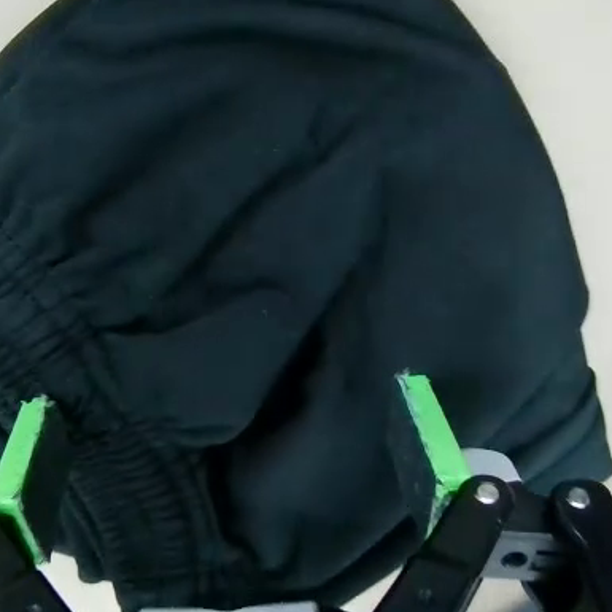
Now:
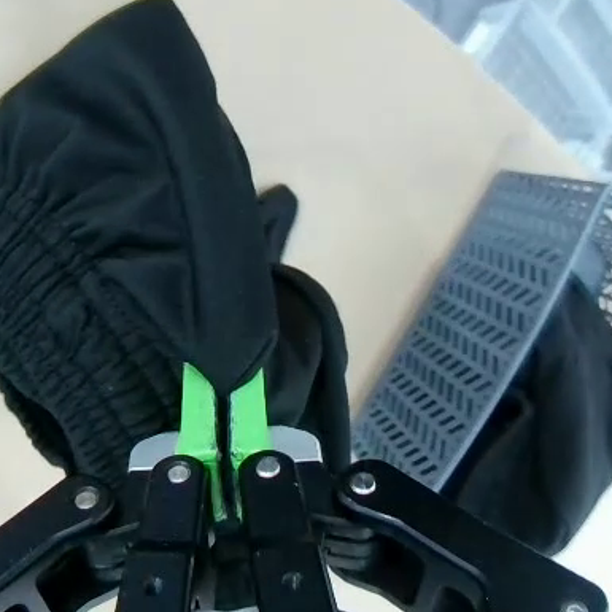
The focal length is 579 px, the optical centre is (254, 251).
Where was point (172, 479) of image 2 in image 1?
on the gripper
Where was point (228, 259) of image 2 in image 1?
moved
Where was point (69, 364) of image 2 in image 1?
moved
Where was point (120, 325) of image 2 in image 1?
moved
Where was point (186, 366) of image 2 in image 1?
moved
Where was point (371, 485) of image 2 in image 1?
on the gripper
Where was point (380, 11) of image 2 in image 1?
out of view
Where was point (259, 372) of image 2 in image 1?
moved
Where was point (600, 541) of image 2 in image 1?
out of view
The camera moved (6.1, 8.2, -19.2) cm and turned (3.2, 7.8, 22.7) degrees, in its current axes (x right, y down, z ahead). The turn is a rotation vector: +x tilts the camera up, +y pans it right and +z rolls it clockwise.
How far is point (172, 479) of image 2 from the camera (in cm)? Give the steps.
In image 1: it moves with the camera, so can't triangulate
Estimated depth ≈ 9.9 cm
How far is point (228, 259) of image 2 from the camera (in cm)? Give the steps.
In image 1: it moved, so can't triangulate
Estimated depth ≈ 13.8 cm
